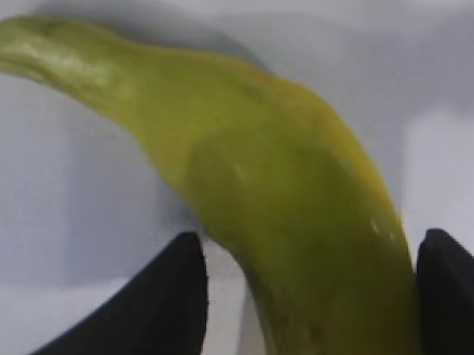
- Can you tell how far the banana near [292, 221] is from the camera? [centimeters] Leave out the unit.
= 9.3
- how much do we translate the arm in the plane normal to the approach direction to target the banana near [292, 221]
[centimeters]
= left by 0.3 and up by 2.1
